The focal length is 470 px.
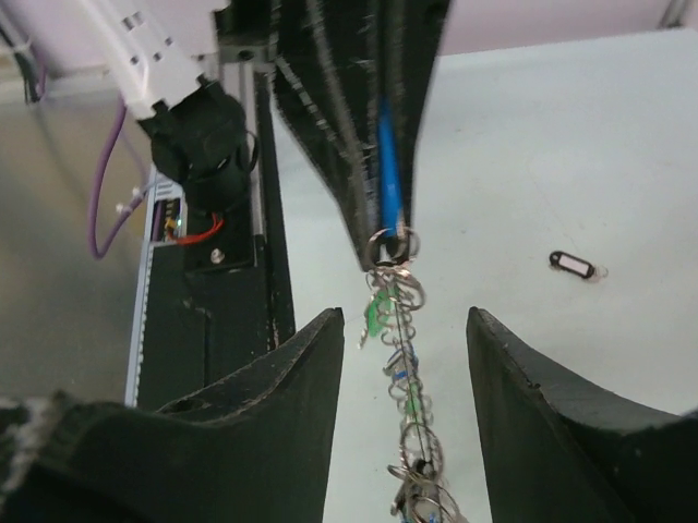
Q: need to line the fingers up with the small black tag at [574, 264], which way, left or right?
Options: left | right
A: right
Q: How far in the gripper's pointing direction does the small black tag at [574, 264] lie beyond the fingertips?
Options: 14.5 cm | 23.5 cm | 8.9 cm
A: 23.5 cm
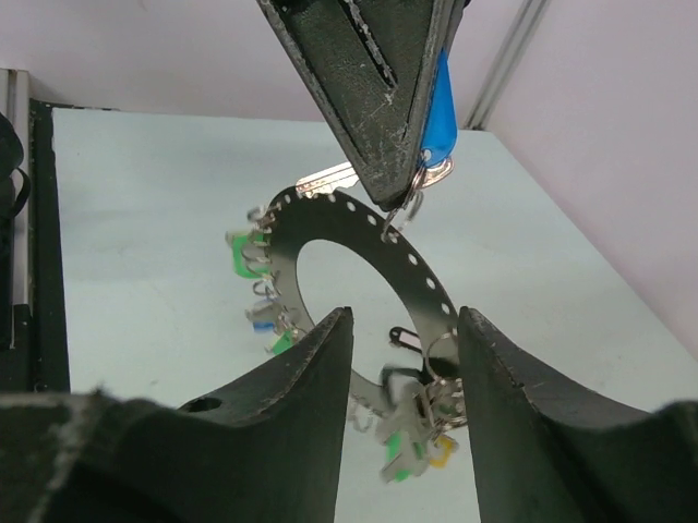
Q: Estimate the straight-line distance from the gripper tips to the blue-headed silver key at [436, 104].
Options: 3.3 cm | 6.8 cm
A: 6.8 cm
